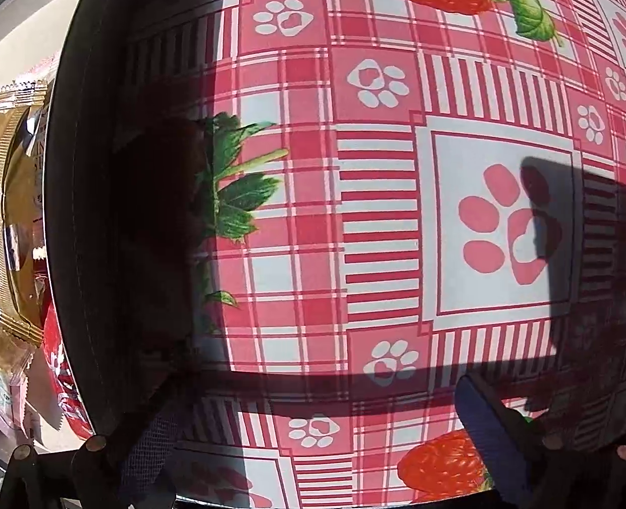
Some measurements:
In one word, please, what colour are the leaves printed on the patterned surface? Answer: Green
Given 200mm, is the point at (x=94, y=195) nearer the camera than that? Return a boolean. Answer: True
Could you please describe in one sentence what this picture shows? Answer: A close view from above a red, pink and white checked surface with paw prints and strawberries printed on it, with dark gripper parts at the bottom, a black edge on the left and some shiny wrapped items beyond it.
